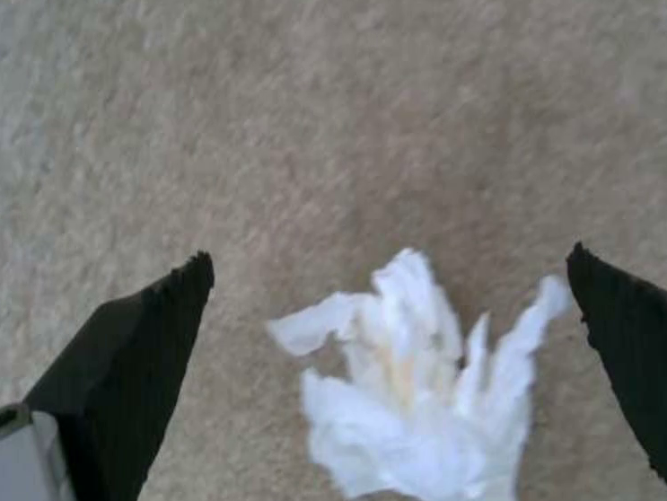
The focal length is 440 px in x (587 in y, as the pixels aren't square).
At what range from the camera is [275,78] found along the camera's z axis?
0.171 m

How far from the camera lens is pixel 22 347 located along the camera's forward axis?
202 millimetres

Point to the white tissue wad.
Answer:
(419, 403)

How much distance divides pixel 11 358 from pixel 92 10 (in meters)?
0.123

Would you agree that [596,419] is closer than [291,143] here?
Yes

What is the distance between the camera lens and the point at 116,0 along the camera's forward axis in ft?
0.645

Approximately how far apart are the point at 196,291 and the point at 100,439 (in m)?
0.046

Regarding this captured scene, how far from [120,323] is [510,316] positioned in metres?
0.115

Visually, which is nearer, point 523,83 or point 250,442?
point 523,83

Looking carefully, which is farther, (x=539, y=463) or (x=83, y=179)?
(x=83, y=179)

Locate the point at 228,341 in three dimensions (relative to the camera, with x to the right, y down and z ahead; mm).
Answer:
(-41, 27, 173)

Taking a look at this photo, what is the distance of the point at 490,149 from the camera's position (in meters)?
0.147

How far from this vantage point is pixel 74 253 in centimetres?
19.6

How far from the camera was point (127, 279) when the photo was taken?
0.187m

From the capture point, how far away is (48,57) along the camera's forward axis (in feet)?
0.674

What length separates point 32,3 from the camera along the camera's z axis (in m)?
0.210

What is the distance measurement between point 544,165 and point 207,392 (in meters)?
0.139

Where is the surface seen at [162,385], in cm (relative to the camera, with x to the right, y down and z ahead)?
(-3.7, 2.2, 9.6)
